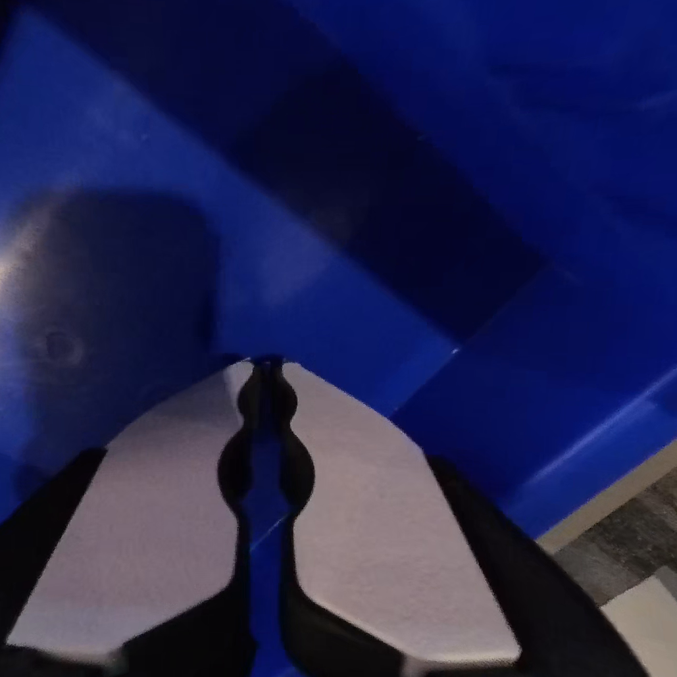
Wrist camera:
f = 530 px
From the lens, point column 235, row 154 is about twelve centimetres away.
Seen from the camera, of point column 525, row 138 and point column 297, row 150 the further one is point column 297, row 150.
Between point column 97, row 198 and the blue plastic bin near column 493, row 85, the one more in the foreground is the blue plastic bin near column 493, row 85.
